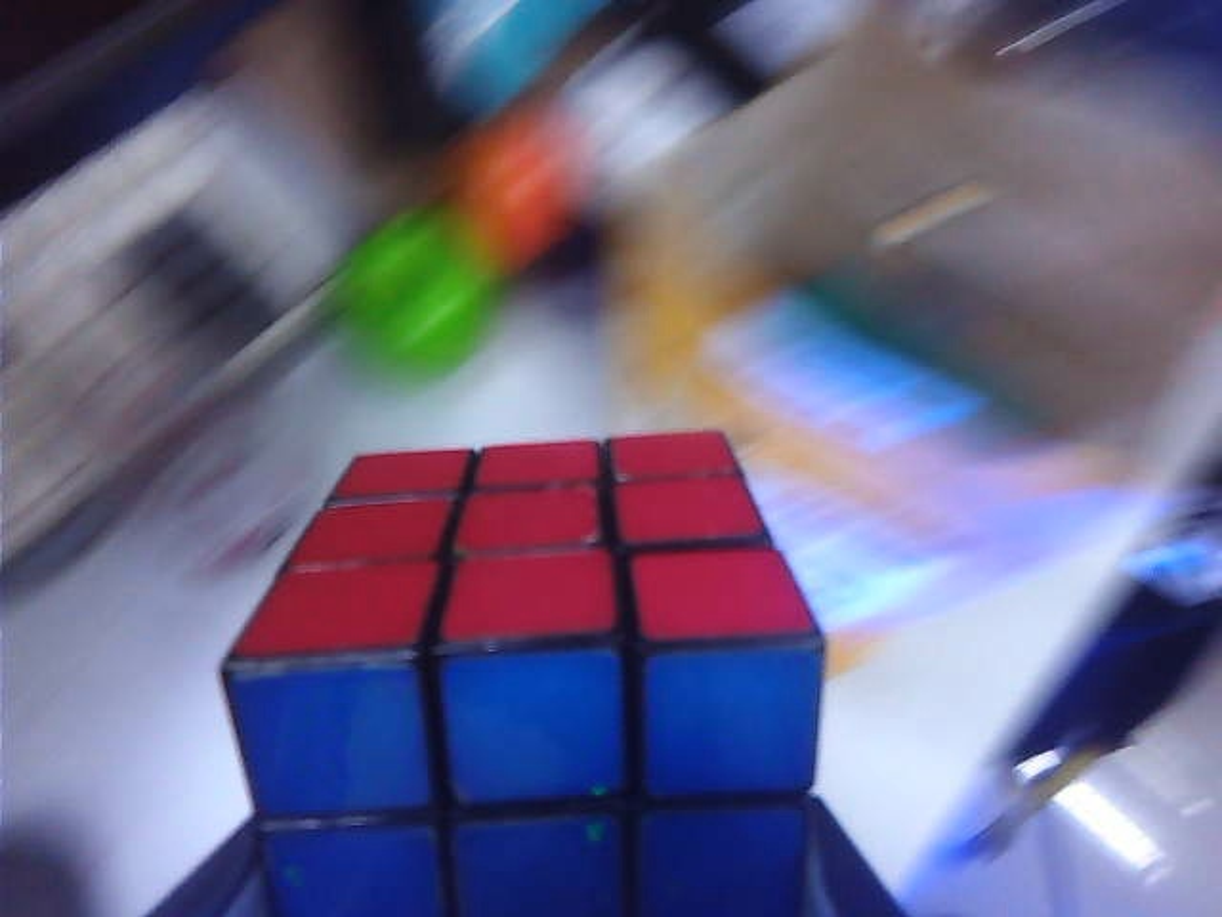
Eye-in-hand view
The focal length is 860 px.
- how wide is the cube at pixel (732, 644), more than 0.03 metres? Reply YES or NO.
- NO
